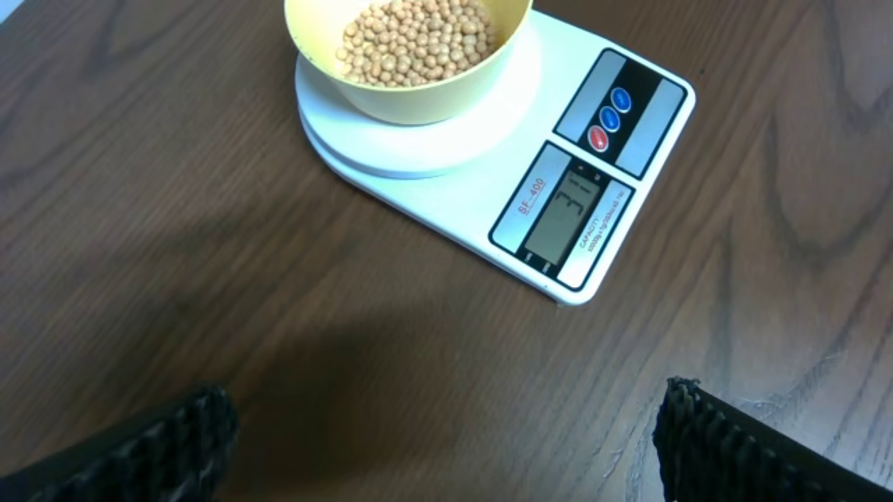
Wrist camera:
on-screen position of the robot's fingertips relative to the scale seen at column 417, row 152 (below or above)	below
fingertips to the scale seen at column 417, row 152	170 mm
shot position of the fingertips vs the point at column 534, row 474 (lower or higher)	higher
